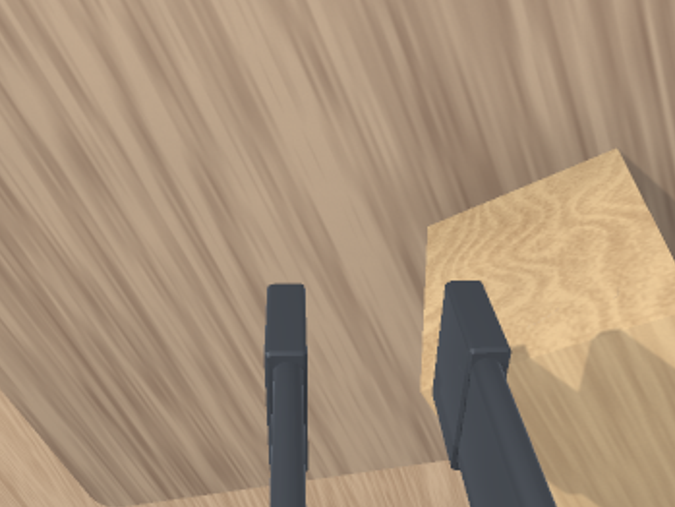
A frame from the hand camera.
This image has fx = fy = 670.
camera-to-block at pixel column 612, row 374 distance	0.154 m
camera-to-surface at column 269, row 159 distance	0.223 m
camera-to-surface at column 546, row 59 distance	0.193 m
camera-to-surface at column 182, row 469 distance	0.321 m
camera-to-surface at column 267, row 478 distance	0.315 m
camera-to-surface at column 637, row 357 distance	0.150 m
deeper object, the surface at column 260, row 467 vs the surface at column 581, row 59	The surface at column 260, row 467
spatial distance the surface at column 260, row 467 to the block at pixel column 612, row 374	0.199 m
